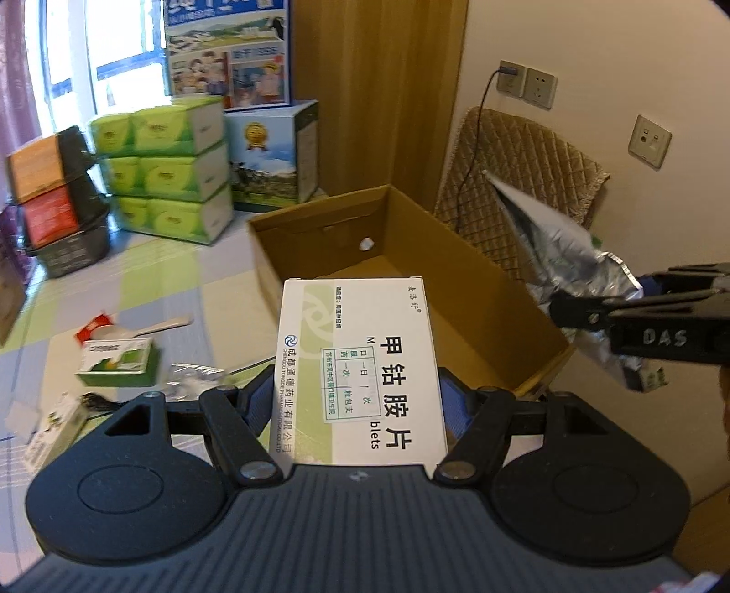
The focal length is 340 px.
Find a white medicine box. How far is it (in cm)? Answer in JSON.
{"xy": [361, 370], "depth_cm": 13.8}
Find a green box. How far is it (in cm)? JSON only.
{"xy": [119, 365], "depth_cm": 33.4}
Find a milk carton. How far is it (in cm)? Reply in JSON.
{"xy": [274, 151], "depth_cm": 54.1}
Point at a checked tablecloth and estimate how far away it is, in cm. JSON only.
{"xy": [151, 292], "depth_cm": 46.6}
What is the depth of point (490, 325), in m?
0.385
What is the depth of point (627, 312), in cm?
11.9
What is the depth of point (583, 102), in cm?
53.8
